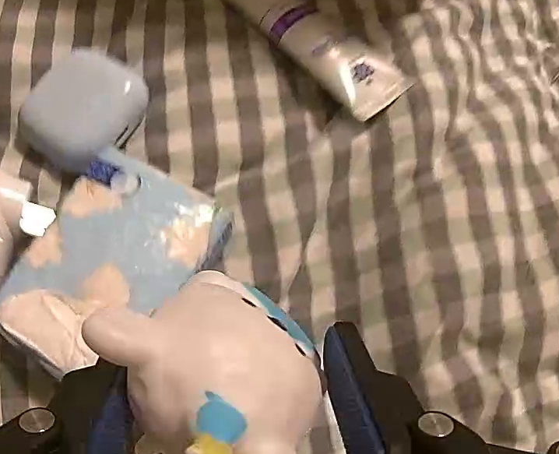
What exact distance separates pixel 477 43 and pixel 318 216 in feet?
0.442

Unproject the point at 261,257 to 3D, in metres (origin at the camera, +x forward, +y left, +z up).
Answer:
(0.169, 0.006, -0.011)

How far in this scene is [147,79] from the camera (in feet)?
0.628

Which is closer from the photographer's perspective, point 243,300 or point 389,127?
point 243,300

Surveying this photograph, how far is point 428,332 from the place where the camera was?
15.8 cm

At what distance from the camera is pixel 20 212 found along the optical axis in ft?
0.455

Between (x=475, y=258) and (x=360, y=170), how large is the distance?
56mm

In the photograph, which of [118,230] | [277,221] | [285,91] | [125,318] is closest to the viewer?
[125,318]

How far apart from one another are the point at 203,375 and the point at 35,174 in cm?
13.1

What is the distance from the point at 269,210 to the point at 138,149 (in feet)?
0.188

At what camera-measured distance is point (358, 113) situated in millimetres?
183

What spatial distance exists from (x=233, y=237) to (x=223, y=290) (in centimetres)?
6.2

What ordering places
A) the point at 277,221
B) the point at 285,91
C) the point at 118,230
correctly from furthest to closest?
the point at 285,91
the point at 277,221
the point at 118,230

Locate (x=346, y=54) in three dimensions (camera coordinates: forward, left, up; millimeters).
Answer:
(189, -28, 71)

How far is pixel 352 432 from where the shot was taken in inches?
3.43

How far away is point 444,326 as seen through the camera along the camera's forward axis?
0.157 metres

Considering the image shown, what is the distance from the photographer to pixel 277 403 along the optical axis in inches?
3.63

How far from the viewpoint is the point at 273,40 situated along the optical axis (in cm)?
20.0

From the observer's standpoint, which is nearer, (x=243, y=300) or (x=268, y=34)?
(x=243, y=300)

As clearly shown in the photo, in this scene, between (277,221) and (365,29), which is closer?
(277,221)

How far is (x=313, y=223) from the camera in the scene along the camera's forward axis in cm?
17.5

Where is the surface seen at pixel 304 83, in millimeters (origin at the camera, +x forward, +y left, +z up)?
(198, -11, 60)

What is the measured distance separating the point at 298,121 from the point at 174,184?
65 millimetres
